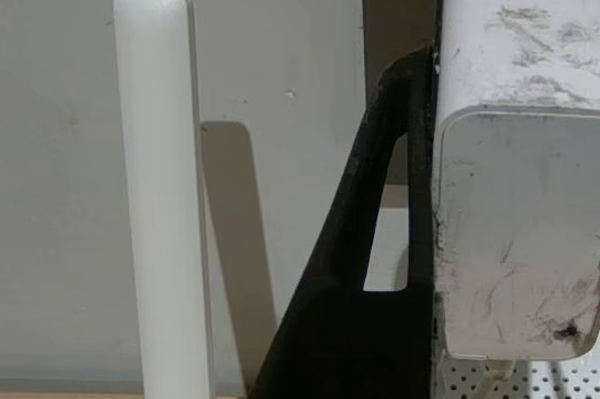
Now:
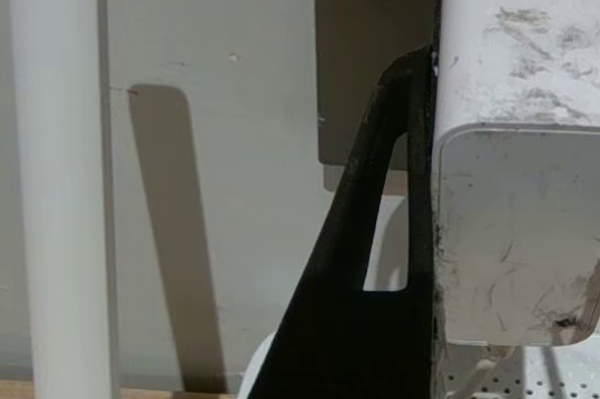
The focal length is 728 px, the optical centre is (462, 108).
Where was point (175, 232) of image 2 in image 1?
[239, 252]
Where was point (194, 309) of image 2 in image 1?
[257, 321]
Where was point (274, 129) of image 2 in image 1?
[327, 156]
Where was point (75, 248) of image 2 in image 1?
[177, 269]
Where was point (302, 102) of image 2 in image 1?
[351, 131]
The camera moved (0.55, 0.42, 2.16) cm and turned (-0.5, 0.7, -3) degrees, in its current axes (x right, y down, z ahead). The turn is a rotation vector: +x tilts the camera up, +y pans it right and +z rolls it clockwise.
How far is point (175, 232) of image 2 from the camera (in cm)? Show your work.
Match in image 1: (239, 252)
Lens distortion: small
Corrected for the turn = (239, 252) rotated by (0.5, -0.7, 3) degrees = (223, 234)
Disparity in x = 223 - 175 = 48 px
Pixels from centre = 223 - 462 = -239 px
Depth = (focal length * move right - pixels from centre * move ahead) / disparity = (728 * 0.55 - (-239) * 2.16) / 48 = (400.4 - (-516.24)) / 48 = 916.64 / 48 = 19.1 cm
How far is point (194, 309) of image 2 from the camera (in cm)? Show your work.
Match in image 1: (257, 321)
Lens distortion: small
Corrected for the turn = (257, 321) rotated by (0.5, -0.7, 3) degrees = (237, 304)
Disparity in x = 237 - 194 = 43 px
Pixels from centre = 237 - 462 = -225 px
Depth = (focal length * move right - pixels from centre * move ahead) / disparity = (728 * 0.55 - (-225) * 2.16) / 43 = (400.4 - (-486)) / 43 = 886.4 / 43 = 20.6 cm
